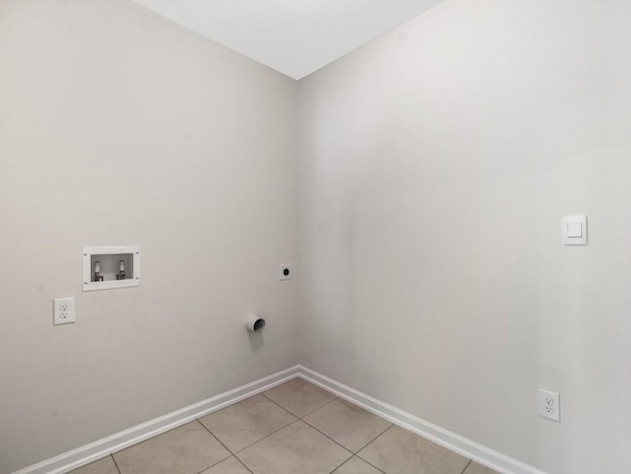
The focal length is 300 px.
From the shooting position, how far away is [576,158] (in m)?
1.16

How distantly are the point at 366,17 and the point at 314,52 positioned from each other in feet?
1.45

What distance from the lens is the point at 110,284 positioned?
4.95ft

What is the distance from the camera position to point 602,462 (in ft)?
3.63

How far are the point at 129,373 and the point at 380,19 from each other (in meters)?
2.35

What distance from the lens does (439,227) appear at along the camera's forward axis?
5.11ft

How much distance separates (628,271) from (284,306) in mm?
1863

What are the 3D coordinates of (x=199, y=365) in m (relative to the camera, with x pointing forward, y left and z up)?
(1.81, 0.69, -0.77)

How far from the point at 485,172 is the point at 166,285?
5.78 ft

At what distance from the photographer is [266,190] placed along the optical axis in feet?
7.07

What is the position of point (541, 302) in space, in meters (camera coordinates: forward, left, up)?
(1.24, -0.96, -0.28)

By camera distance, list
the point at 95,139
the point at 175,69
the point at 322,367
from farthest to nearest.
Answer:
the point at 322,367
the point at 175,69
the point at 95,139

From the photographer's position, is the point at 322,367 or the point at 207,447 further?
the point at 322,367

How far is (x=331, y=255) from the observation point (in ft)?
6.96

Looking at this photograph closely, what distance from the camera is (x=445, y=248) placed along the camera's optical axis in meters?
1.54

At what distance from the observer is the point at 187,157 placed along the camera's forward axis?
1775 mm

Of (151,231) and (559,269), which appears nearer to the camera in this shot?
(559,269)

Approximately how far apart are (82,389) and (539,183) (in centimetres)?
225

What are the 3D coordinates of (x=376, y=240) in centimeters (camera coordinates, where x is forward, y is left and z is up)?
(184, -38, -2)

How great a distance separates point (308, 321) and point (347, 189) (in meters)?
1.04

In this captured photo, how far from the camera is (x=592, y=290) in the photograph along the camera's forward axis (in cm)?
112

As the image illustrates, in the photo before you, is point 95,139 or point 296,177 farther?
point 296,177

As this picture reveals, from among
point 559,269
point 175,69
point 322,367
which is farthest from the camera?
point 322,367
